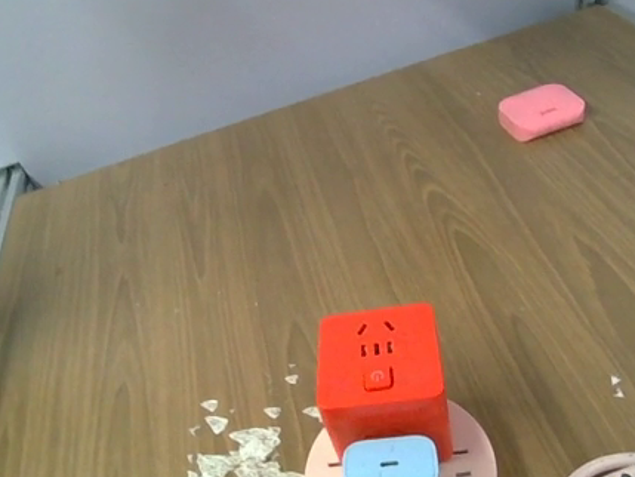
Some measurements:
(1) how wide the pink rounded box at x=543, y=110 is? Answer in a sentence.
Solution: It's about 7.1 centimeters across.
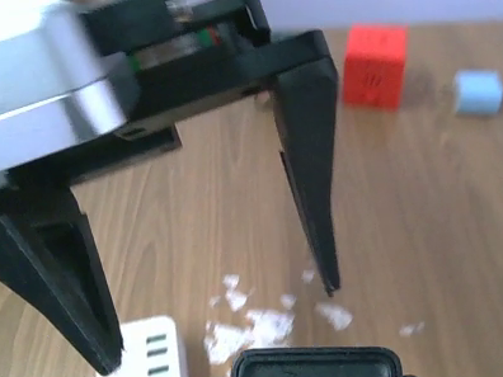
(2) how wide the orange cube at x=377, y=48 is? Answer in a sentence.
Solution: It's about 5.5 centimeters across.
